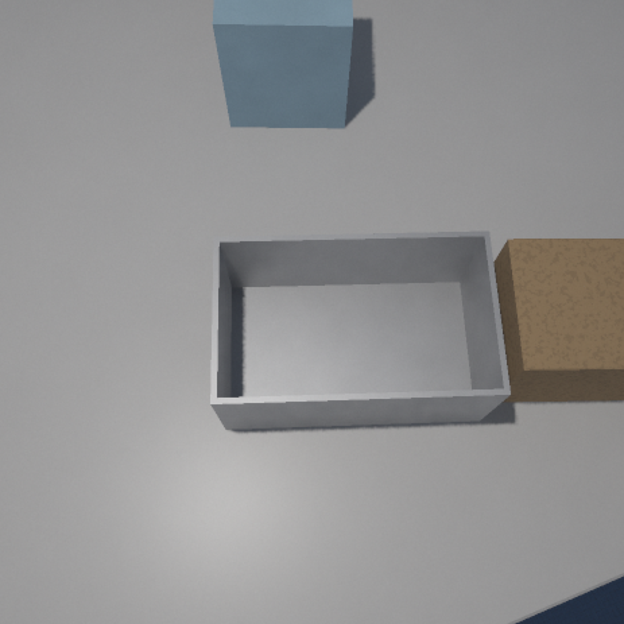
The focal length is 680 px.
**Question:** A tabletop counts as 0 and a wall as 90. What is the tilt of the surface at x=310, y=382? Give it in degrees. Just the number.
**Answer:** 0

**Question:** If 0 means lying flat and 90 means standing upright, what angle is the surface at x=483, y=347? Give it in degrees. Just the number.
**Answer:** 90

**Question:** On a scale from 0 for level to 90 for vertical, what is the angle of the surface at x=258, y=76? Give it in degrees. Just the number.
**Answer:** 90

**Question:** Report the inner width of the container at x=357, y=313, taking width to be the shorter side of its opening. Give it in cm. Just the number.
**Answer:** 9.4

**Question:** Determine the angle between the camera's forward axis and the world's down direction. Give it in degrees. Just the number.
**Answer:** 21

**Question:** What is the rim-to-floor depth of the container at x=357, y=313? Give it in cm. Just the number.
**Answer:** 7.0

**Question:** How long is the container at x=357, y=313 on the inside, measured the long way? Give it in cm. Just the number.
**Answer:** 15.9

